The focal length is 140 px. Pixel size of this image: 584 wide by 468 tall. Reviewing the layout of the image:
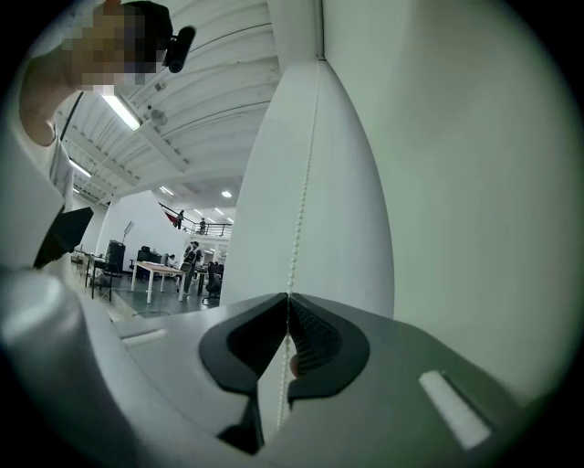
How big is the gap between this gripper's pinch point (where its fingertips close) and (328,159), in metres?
0.18

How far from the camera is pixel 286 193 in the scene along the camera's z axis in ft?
0.57

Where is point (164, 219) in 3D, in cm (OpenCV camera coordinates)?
(-407.7, -28.7, 348.1)

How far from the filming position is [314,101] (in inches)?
9.86

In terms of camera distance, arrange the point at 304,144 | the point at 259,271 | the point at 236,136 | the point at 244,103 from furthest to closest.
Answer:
the point at 236,136, the point at 244,103, the point at 304,144, the point at 259,271

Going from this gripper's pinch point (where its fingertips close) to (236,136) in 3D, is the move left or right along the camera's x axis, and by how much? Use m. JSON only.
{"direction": "left", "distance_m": 0.650}

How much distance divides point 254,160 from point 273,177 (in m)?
0.05

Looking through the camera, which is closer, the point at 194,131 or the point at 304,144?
the point at 304,144

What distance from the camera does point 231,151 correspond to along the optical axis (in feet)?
5.27

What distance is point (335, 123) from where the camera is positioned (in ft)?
0.69

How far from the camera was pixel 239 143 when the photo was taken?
1.49 metres

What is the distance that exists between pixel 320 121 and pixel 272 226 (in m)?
0.22

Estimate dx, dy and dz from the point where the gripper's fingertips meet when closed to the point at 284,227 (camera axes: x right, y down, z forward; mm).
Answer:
(-2, -55, 53)

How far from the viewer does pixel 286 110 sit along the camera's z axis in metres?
0.25

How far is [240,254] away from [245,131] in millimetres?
1706

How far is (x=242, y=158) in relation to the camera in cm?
166.2

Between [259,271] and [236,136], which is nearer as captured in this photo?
[259,271]

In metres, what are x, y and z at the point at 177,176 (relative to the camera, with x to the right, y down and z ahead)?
(-1.812, -0.821, 1.733)

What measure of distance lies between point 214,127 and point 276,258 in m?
1.85

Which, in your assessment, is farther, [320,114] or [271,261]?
[320,114]

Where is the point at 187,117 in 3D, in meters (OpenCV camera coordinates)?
(-1.181, -1.257, 1.070)

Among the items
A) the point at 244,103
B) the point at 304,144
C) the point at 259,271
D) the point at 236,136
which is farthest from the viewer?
the point at 236,136

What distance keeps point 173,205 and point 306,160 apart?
569.0 centimetres

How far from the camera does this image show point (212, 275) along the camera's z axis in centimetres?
312.5

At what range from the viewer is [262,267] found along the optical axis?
14.8 cm

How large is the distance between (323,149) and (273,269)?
187 millimetres
